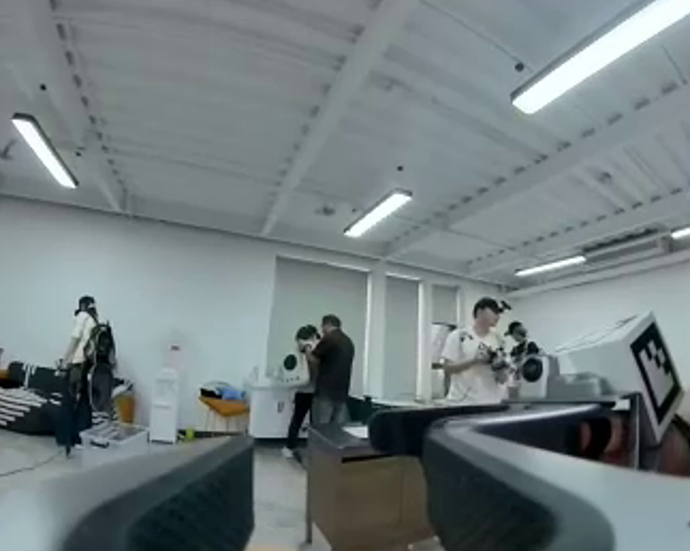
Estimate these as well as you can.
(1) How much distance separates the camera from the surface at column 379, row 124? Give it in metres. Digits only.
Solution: 2.309
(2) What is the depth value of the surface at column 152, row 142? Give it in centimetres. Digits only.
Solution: 253.6
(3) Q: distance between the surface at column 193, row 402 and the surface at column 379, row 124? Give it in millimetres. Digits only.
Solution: 3586
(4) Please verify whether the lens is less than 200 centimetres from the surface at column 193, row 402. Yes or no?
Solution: No
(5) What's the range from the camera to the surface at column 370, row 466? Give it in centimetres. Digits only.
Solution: 144.2
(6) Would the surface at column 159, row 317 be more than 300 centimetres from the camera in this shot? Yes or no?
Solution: Yes
